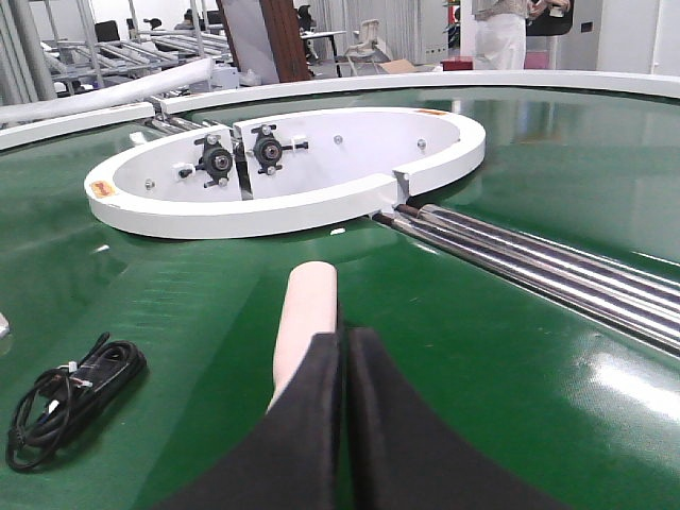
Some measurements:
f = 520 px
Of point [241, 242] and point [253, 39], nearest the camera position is point [241, 242].
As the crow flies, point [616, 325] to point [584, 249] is 5.5 inches.
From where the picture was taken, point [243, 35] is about 84.8 inches away.
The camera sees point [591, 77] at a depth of 51.1 inches.
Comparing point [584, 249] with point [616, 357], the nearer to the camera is point [616, 357].
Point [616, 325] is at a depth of 16.0 inches.
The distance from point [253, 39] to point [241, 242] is 66.8 inches.
